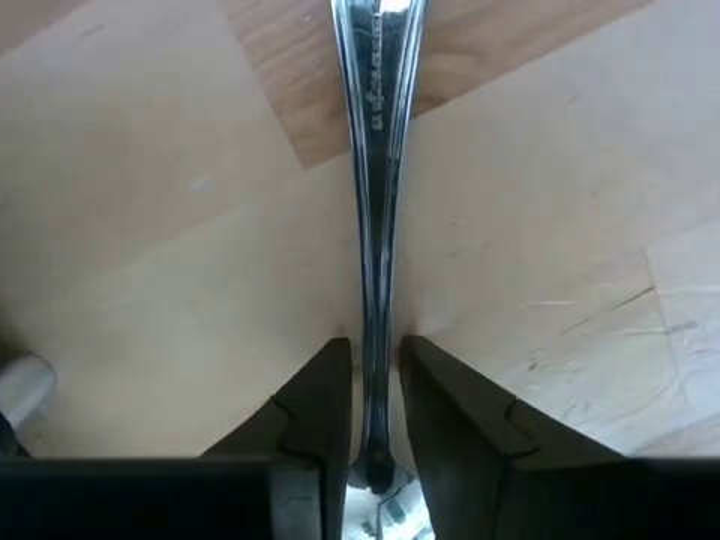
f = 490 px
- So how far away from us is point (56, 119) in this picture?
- roughly 86 mm
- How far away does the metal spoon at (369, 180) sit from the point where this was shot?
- roughly 88 mm
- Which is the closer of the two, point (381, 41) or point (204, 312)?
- point (381, 41)
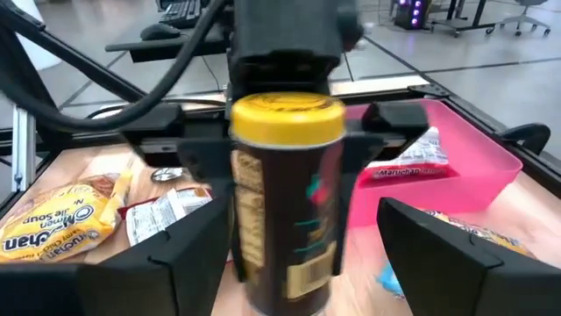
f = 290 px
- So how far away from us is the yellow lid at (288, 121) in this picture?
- roughly 105 mm
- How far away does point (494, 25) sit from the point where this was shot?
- roughly 4146 mm
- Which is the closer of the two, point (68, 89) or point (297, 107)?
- point (297, 107)
